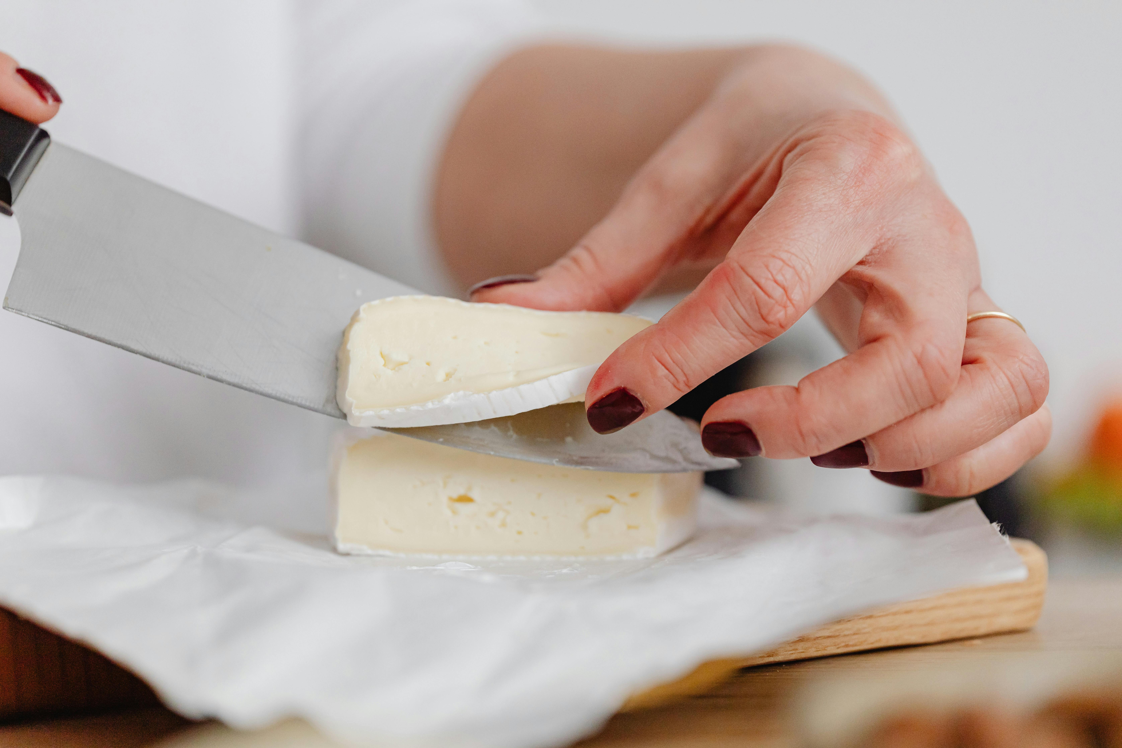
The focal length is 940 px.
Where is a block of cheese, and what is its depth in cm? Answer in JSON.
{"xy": [499, 504], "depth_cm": 21.7}
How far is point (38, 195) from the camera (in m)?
0.206
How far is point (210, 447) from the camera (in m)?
0.322
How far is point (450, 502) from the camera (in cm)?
21.7
